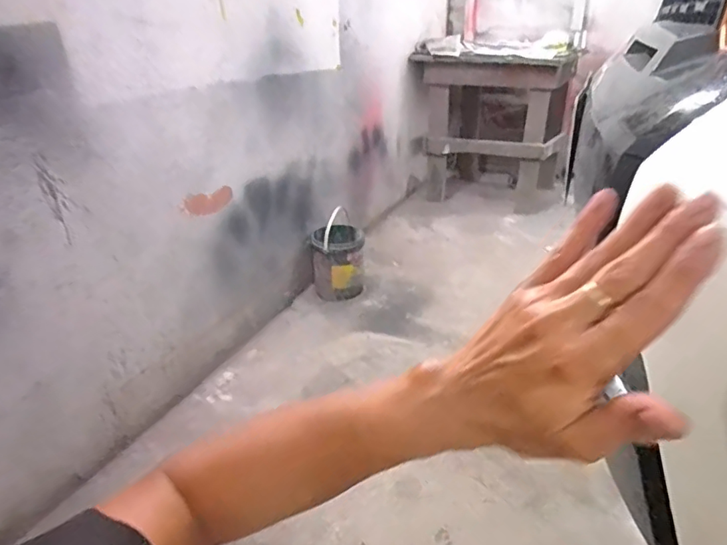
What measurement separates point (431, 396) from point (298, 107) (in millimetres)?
1405

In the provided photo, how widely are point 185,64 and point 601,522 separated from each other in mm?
1286

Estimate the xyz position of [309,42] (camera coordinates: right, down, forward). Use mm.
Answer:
(-166, -705, 1572)

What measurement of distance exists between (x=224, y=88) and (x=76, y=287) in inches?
23.41

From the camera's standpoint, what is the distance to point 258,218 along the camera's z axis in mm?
1500

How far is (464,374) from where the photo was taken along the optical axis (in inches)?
11.50

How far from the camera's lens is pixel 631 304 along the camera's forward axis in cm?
23.7

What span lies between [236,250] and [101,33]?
0.614 metres

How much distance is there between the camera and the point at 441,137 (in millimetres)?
2727

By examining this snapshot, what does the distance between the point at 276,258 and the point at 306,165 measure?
1.057ft

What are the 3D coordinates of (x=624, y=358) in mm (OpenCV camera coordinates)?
(123, 40, 241)

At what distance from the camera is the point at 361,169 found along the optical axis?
2.130 metres

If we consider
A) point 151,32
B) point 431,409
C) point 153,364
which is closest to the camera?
point 431,409

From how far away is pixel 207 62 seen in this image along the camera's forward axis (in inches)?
46.90

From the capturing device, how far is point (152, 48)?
107.1 centimetres

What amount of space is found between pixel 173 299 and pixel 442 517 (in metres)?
0.756

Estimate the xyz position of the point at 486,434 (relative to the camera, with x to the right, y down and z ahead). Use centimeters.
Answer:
(6.6, 8.8, 27.8)

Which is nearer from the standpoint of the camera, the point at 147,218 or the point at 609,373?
the point at 609,373

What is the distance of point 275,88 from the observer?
146.1cm

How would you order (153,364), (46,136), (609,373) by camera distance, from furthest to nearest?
(153,364) → (46,136) → (609,373)

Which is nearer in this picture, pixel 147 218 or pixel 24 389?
pixel 24 389

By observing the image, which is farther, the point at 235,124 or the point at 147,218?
the point at 235,124

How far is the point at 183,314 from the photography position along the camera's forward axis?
4.249ft
